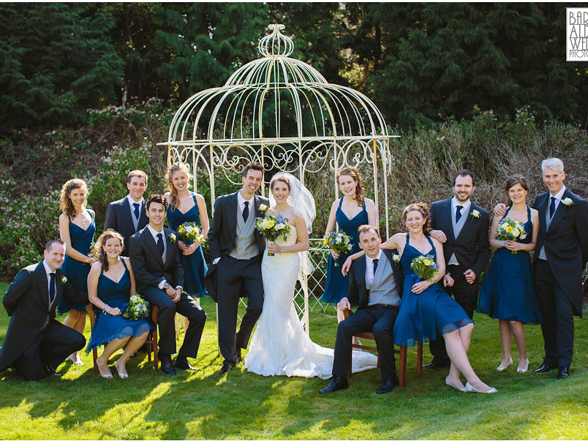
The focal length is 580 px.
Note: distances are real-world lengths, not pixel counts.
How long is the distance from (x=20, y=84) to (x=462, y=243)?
12.2 m

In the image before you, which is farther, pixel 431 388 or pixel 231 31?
pixel 231 31

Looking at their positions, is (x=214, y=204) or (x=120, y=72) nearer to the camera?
(x=214, y=204)

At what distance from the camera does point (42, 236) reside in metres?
10.9

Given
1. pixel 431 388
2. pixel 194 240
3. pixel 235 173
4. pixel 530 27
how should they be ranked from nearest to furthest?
1. pixel 431 388
2. pixel 194 240
3. pixel 235 173
4. pixel 530 27

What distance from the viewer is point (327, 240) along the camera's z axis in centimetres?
591

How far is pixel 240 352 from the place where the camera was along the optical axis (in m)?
6.37

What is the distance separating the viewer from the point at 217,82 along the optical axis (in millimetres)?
14411

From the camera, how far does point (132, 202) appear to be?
20.1ft

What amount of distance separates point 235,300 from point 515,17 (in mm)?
10277

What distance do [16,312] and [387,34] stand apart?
42.5 ft

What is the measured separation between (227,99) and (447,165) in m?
6.34

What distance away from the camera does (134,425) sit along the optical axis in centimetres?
447

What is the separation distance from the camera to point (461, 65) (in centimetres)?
1325

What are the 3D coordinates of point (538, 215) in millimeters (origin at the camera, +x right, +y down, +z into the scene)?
(2251, -47, 5365)

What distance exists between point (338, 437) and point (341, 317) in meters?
2.06

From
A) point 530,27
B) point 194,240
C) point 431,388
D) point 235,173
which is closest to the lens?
point 431,388

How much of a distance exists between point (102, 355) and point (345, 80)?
481 inches

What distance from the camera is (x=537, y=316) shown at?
5.30 m

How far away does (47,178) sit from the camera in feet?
42.9

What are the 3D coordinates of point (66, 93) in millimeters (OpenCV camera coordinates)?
(-5494, -3069, 14092)

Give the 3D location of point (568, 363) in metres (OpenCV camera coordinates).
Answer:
(2.41, 1.26, 5.11)
